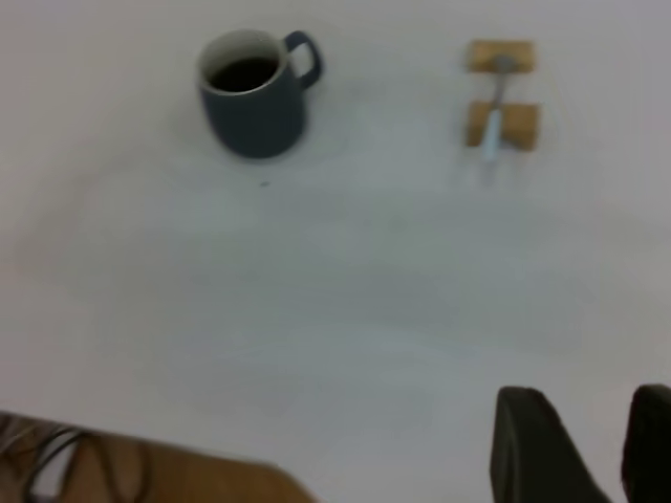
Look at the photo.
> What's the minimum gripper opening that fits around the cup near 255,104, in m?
Approximately 0.093m
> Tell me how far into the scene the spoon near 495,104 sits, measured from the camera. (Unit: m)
Approximately 0.572m
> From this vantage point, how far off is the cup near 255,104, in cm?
Approximately 53.8cm
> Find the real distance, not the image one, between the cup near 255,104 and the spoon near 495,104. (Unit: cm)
Approximately 21.3cm
